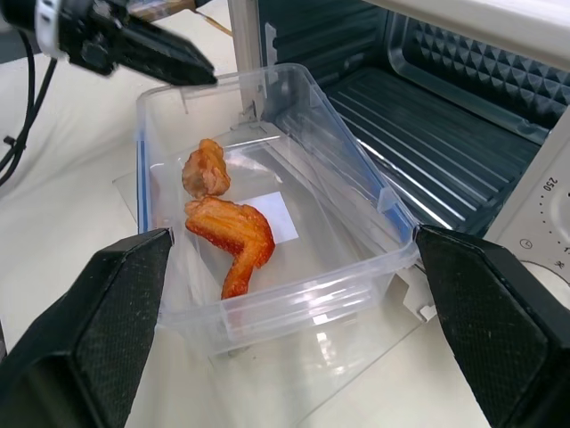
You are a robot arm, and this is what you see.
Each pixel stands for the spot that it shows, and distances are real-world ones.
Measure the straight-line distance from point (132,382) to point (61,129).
42.2 cm.
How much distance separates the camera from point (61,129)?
40.6 cm.
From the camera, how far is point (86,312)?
6.0 cm.
